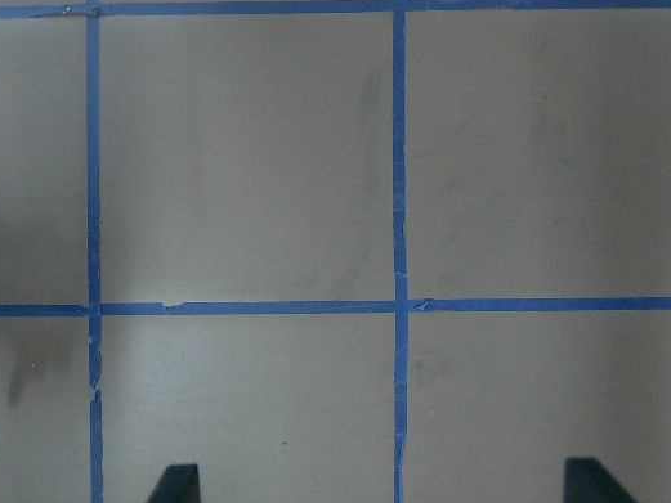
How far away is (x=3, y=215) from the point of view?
473 millimetres

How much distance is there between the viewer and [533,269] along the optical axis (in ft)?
1.556

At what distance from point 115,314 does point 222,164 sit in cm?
14.7

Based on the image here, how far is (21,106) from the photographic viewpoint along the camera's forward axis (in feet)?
1.550

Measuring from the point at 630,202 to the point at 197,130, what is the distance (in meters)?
0.346

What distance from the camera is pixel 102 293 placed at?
474 millimetres

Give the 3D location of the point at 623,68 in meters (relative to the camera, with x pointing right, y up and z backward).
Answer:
(0.226, 0.143, -0.472)

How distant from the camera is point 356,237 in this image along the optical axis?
18.66 inches

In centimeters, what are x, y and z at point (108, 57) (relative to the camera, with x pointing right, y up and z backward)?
(-17.8, 15.3, -47.2)

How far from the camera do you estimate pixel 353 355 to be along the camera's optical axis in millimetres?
475

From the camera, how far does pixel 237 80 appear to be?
0.472 meters

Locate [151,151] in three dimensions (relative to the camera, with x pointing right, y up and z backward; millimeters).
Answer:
(-145, 79, -473)

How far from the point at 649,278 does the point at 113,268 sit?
16.71 inches

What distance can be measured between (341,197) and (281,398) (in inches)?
6.57

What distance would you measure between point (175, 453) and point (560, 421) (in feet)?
1.012

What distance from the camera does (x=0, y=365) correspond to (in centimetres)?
47.4

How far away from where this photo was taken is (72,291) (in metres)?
0.474

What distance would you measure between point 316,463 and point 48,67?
0.379 meters
